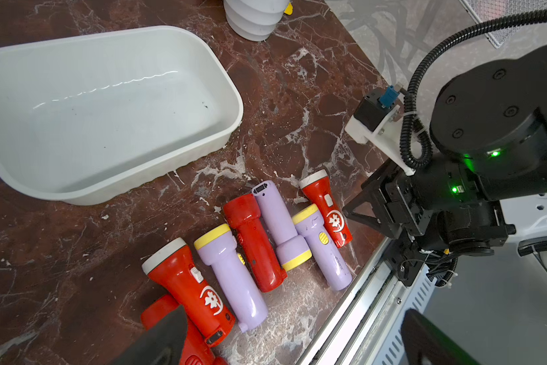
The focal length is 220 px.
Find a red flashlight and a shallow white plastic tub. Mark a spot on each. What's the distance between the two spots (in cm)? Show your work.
Red flashlight: at (242, 212), depth ≈ 28.9 cm
Shallow white plastic tub: at (98, 111), depth ≈ 29.4 cm
Gap in the image plane ≈ 22.9 cm
Depth gap = 29.4 - 28.9 = 0.5 cm
Total distance = √(gap in the image plane² + depth gap²) = √(22.9² + 0.5²) = 22.9 cm
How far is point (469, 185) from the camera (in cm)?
20.6
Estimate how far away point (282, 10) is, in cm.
39.0
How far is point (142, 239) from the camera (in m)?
0.274
